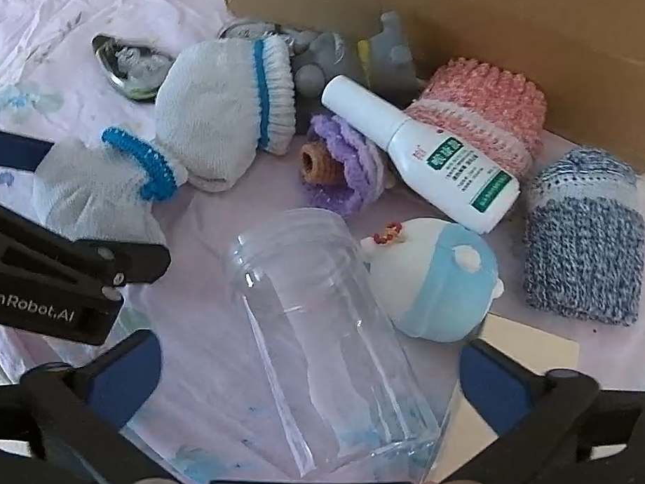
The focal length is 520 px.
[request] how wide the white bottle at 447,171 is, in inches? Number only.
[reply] 0.9
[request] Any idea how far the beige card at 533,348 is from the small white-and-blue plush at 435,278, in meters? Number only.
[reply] 0.047
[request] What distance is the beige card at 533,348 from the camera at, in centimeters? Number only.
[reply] 17.4
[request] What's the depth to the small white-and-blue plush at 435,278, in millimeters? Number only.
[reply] 174
